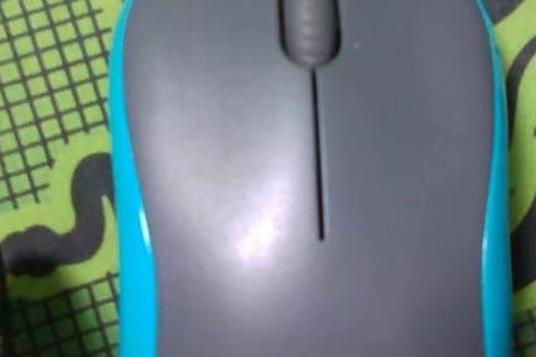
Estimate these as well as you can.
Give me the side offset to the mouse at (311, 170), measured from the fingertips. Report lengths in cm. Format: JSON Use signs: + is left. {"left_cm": -0.2}
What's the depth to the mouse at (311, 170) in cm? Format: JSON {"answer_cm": 9.8}
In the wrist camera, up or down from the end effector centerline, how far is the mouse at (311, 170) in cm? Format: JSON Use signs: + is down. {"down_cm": -2.7}
